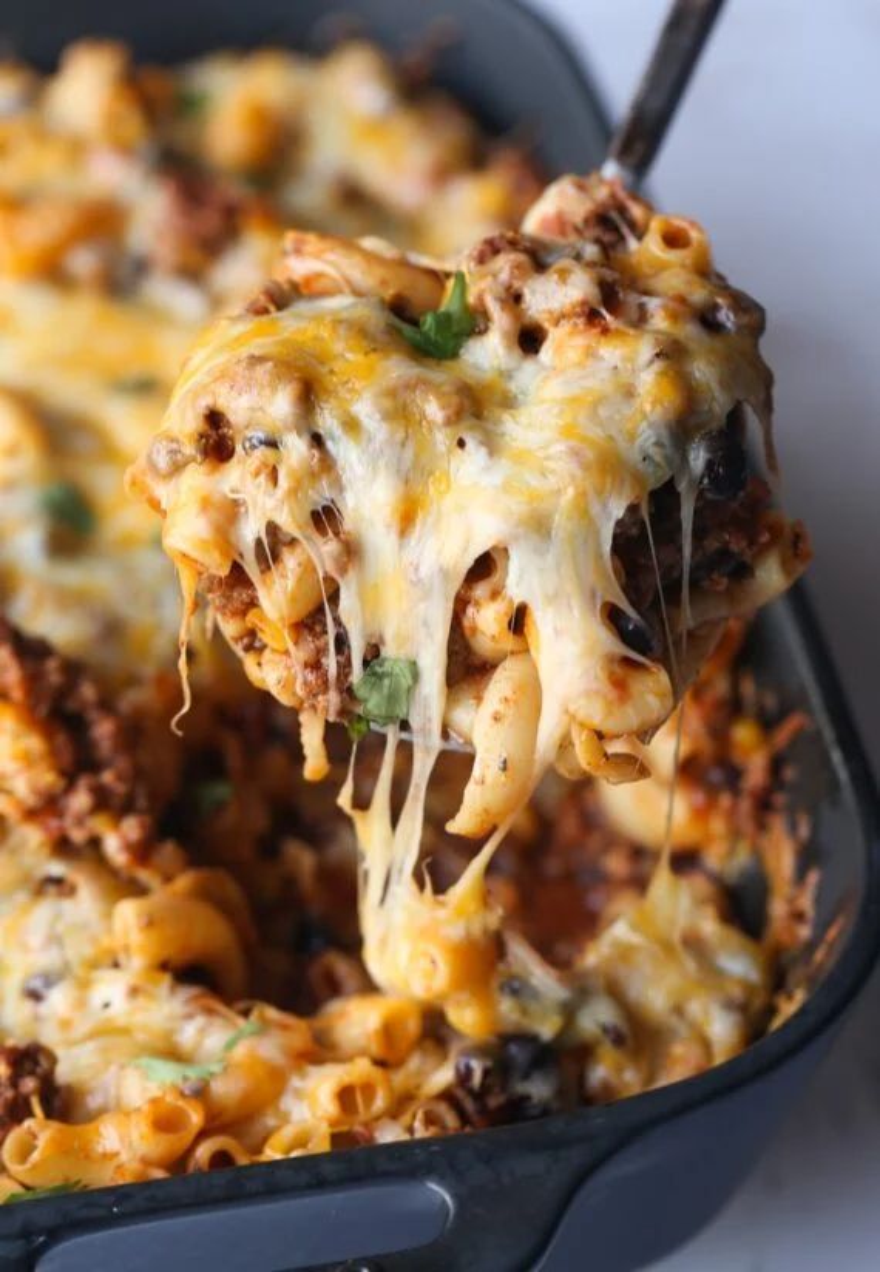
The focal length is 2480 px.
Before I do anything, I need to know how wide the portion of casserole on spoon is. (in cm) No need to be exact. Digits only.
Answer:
10
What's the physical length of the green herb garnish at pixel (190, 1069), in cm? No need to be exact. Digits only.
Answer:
2
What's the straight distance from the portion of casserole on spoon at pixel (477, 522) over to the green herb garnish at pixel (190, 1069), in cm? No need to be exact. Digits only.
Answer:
11
